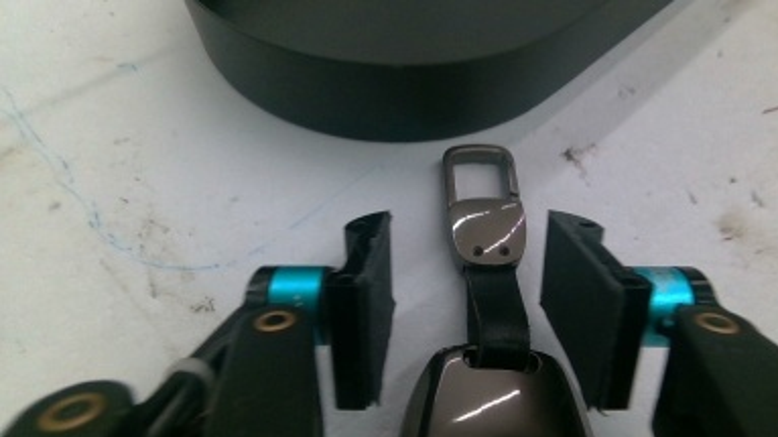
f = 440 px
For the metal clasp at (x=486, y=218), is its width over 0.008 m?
yes
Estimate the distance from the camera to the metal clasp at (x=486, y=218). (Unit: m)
0.118 m or so.
